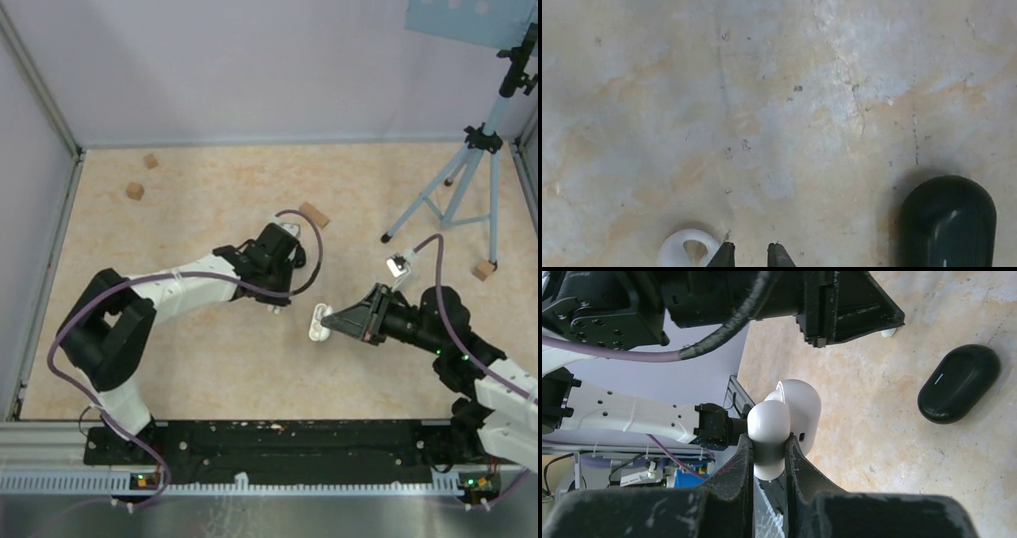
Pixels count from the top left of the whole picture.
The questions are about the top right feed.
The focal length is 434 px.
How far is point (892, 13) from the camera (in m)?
0.155
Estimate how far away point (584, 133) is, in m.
0.152
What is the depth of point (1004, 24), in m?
0.163
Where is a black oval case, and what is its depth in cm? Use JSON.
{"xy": [945, 247], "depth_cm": 16.8}
